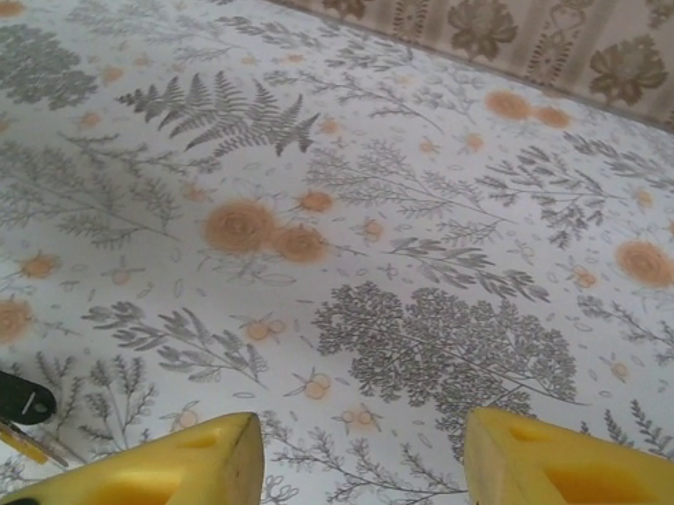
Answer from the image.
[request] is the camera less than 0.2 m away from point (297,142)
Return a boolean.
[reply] False
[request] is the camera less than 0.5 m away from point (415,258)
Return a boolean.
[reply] True
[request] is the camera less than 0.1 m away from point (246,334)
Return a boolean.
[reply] False
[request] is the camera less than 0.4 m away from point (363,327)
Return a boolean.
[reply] True
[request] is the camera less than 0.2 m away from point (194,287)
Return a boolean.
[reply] False
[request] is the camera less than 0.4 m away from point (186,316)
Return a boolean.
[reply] True
